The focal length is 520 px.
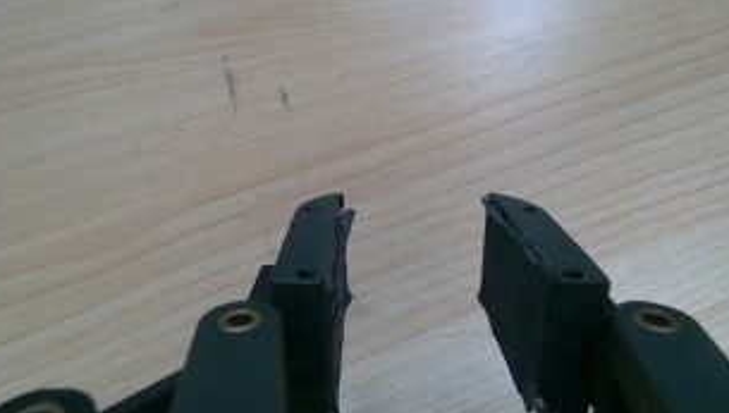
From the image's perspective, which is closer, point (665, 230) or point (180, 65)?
point (665, 230)

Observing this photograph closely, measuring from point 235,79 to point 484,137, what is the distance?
11.1cm

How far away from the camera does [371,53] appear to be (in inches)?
9.16

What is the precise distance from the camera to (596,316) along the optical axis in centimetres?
7.5

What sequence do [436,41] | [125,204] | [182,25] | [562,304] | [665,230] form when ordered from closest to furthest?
1. [562,304]
2. [665,230]
3. [125,204]
4. [436,41]
5. [182,25]

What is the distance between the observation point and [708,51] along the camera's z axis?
0.22 meters

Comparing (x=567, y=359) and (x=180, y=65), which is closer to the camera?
(x=567, y=359)

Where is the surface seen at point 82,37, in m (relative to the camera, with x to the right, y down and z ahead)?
(-0.141, -0.085, 0.257)

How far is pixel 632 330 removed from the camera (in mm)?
68

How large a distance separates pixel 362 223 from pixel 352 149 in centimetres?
3.5

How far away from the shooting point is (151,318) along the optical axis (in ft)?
0.53

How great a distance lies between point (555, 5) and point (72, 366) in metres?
0.24

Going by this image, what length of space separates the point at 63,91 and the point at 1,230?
75mm

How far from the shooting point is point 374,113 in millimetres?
210

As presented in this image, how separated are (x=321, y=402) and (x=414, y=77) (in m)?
0.17

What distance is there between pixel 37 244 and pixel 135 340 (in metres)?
0.06

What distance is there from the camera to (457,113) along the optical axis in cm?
20.6

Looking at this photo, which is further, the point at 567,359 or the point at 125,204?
the point at 125,204

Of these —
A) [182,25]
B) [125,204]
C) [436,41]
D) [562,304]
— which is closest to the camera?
[562,304]

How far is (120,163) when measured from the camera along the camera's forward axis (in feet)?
0.67

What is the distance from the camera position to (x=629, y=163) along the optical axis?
0.18m

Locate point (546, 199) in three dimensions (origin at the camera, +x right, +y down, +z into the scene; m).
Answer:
(0.062, -0.002, 0.178)

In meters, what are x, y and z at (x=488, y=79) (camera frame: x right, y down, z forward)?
(0.052, -0.053, 0.216)
